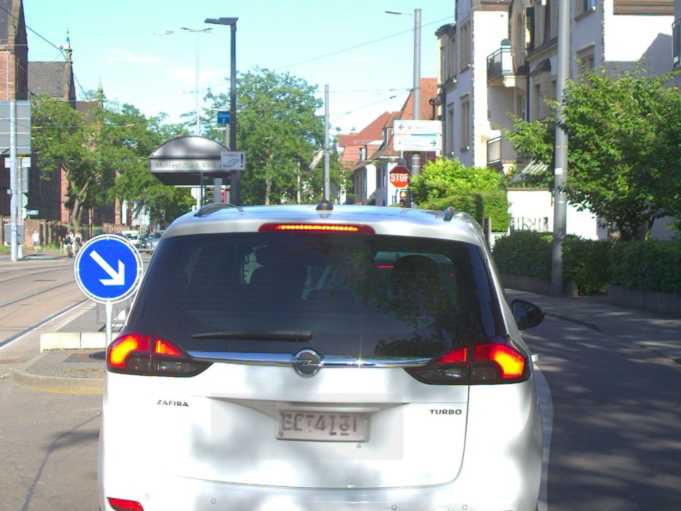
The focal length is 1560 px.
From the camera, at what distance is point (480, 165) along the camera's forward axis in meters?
69.0

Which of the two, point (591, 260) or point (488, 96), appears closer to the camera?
point (591, 260)

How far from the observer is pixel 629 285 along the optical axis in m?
30.8

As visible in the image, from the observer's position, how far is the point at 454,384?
574cm

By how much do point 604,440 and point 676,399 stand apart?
3.17 m

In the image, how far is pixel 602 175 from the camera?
34.9 meters

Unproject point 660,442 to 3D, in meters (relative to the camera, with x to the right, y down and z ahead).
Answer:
(2.44, 1.42, 12.00)

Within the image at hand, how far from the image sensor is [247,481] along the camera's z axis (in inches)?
231

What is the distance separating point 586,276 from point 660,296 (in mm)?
5791

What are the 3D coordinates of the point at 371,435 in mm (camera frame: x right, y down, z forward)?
(118, 672, 5871)

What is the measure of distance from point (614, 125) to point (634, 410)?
2159 centimetres

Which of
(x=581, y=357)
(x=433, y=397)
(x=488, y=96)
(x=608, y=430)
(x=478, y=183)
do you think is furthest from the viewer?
(x=488, y=96)

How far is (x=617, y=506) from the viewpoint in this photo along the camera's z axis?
9.13m

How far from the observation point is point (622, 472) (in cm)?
1037

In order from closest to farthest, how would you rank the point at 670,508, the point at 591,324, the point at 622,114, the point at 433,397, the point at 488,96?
the point at 433,397, the point at 670,508, the point at 591,324, the point at 622,114, the point at 488,96

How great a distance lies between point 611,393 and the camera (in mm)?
15371

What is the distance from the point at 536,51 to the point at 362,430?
6155cm

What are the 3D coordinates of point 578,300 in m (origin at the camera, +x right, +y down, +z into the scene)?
(4.91, 0.93, 32.41)

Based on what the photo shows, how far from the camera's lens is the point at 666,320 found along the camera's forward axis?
25991 millimetres

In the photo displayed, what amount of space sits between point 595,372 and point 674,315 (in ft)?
32.4

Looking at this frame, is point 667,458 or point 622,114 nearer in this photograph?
point 667,458

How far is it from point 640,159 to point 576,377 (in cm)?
1495

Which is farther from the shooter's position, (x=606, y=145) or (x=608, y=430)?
(x=606, y=145)
